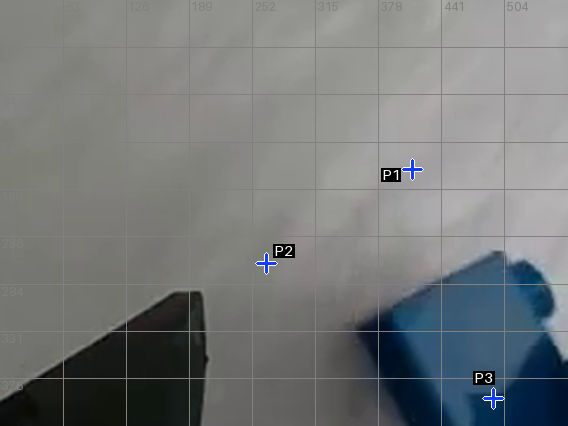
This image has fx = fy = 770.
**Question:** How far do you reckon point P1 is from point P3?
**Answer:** about 5.1 centimeters

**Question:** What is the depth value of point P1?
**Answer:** about 14.0 centimeters

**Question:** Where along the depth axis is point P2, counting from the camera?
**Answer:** about 13.6 centimeters

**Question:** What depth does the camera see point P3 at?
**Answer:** about 10.0 centimeters

